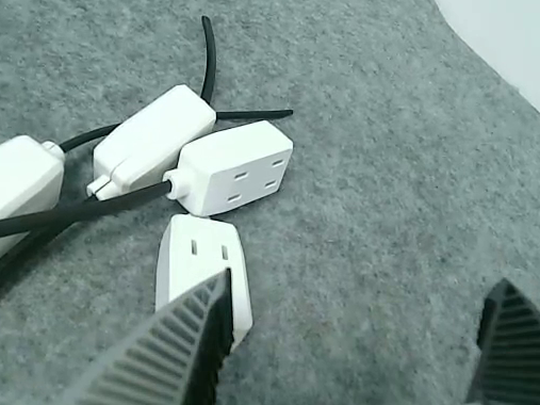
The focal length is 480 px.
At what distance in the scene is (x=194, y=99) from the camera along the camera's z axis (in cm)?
19.1

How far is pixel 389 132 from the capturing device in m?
0.292

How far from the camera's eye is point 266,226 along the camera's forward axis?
0.218m

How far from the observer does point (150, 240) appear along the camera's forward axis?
190mm

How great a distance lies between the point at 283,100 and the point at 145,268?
0.127m

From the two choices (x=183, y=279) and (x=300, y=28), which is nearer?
(x=183, y=279)

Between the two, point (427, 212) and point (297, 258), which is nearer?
point (297, 258)

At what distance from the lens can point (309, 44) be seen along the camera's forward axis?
0.981ft

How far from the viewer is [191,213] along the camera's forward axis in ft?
0.637

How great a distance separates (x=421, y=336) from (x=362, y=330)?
34mm

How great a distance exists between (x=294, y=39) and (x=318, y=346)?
0.186 m

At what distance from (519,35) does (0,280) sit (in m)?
0.397

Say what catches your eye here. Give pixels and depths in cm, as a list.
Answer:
- outlet sockets [233,166]: 18.4 cm

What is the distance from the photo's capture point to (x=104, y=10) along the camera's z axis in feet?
0.784

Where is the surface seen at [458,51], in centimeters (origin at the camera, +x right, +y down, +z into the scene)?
(15.2, -12.2, 38.5)

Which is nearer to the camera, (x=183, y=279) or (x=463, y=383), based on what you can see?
(x=183, y=279)

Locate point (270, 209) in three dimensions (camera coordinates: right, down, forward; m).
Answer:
(0.000, 0.003, 0.223)

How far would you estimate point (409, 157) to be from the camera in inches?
11.41
